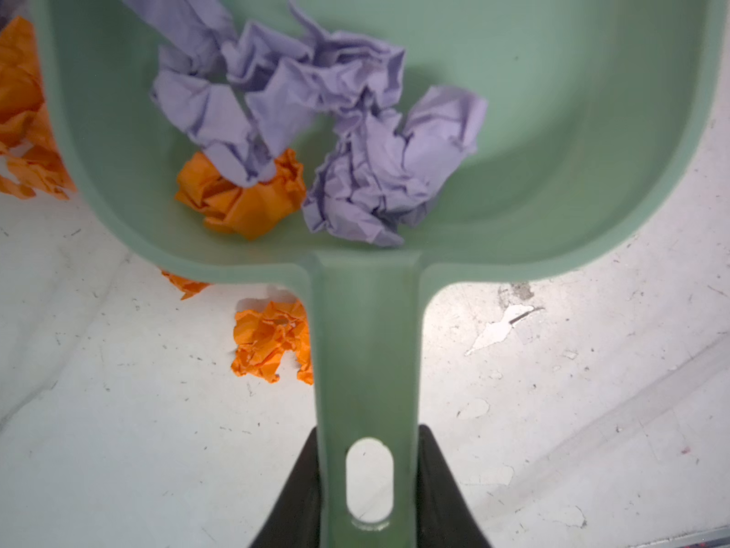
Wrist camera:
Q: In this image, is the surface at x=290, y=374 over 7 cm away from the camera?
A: yes
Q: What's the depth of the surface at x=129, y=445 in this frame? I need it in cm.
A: ~18.1 cm
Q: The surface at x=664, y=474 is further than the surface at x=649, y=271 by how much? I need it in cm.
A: ~3.2 cm
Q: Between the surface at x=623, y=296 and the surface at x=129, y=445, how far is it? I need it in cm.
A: ~27.7 cm
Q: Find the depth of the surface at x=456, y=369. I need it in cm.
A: ~16.3 cm
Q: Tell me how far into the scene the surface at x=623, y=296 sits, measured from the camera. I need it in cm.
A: ~15.1 cm
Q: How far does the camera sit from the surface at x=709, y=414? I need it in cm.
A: ~16.8 cm
